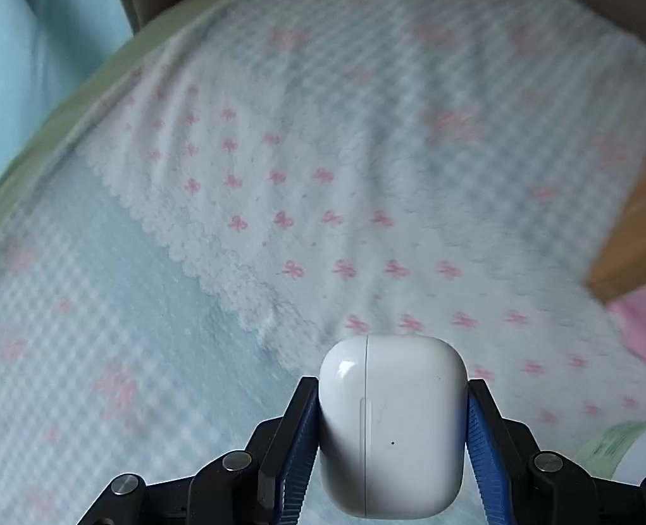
Q1. How far does the camera sit from the spot at 484,360 (cm)? Answer in JSON.
A1. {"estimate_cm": 24.6}

Q2. Quick one: depth of the spot at 205,326 (cm)? Answer in JSON.
A2. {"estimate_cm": 27.8}

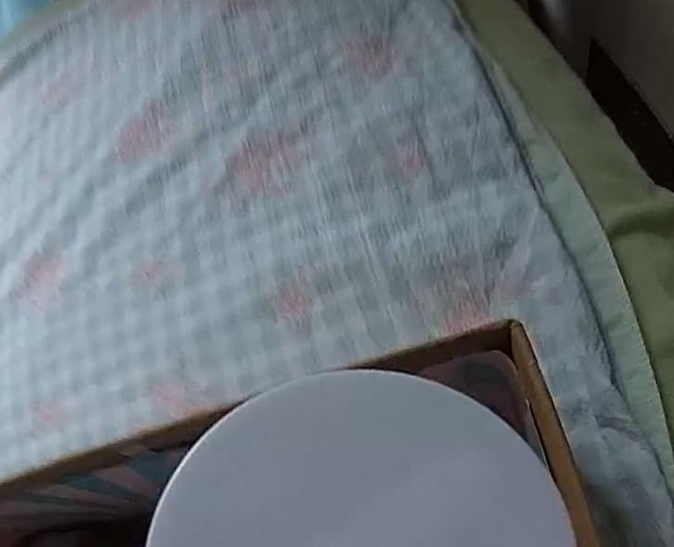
Q3. How far does the camera sit from the spot at 516,376 (cm)? Answer in JSON.
A3. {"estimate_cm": 16.8}

Q4. Quick one: depth of the spot at 151,53 (cm)? Answer in JSON.
A4. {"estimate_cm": 44.1}

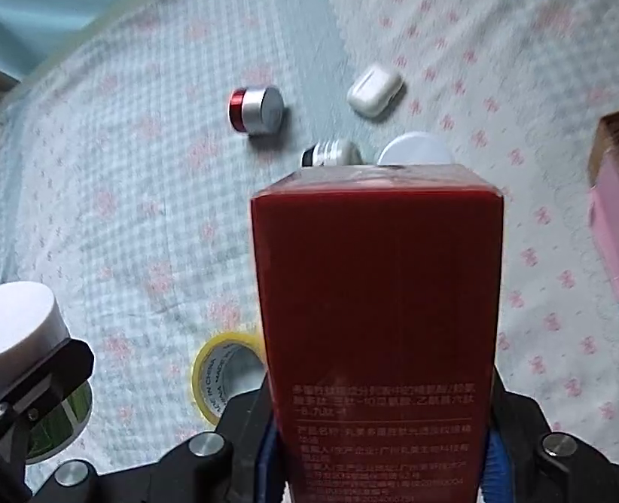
Q5. How far does the camera sit from the spot at 80,326 (cm)? Answer in JSON.
A5. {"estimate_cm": 56.1}

Q6. Quick one: depth of the spot at 611,208 (cm)? Answer in JSON.
A6. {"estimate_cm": 29.6}

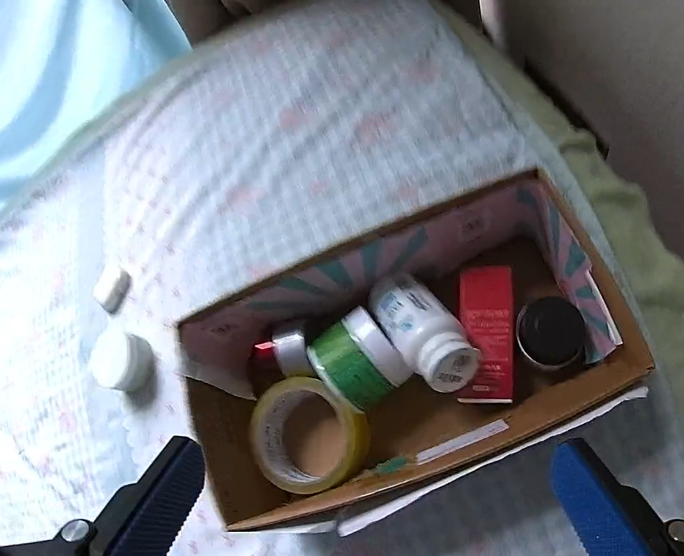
Q7. How far does the camera sit from the spot at 296,120 (cm)? Answer in JSON.
A7. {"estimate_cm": 48.2}

Q8. Quick one: depth of the spot at 568,215 (cm)? Answer in JSON.
A8. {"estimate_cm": 24.7}

